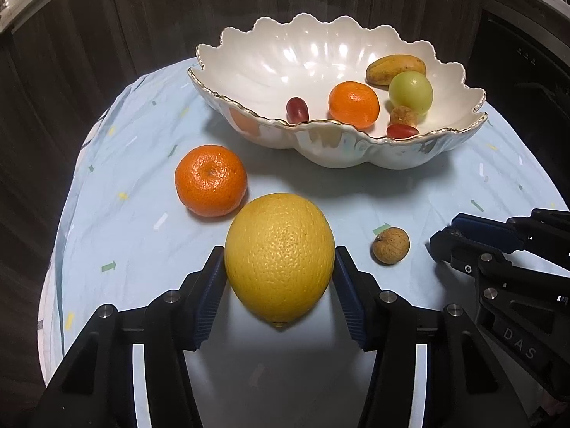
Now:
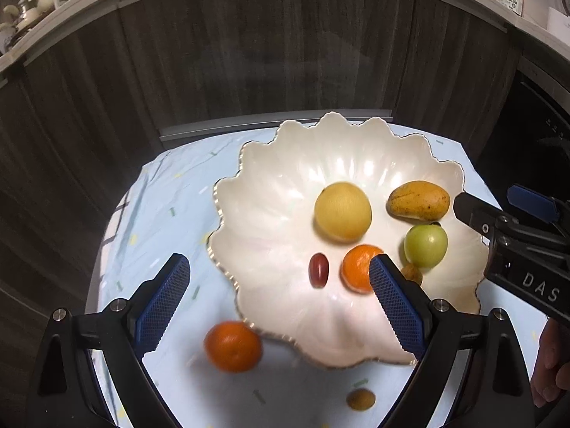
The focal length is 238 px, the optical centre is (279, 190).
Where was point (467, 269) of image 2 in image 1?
[460, 109]
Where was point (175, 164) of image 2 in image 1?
[157, 77]
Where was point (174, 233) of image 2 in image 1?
[155, 115]
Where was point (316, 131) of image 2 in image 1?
[289, 27]
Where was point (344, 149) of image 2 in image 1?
[317, 36]
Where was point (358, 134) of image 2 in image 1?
[330, 28]
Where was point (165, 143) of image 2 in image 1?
hidden
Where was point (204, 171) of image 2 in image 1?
[185, 75]
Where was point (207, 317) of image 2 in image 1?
hidden
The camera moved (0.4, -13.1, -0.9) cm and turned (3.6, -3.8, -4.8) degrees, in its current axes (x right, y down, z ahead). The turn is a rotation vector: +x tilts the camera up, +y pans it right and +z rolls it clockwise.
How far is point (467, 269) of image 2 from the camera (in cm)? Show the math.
In image 1: (460, 109)
Lens distortion: too large to triangulate
Estimated depth ≈ 17.2 cm
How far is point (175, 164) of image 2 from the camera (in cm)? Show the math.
In image 1: (157, 77)
Lens distortion: too large to triangulate
Estimated depth ≈ 33.8 cm
